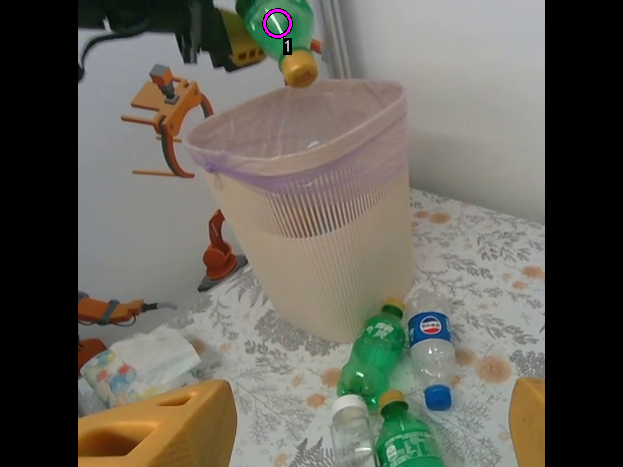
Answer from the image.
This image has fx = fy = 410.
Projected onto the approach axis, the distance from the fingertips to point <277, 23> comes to 32 cm.
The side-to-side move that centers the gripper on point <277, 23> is 8 cm to the left.
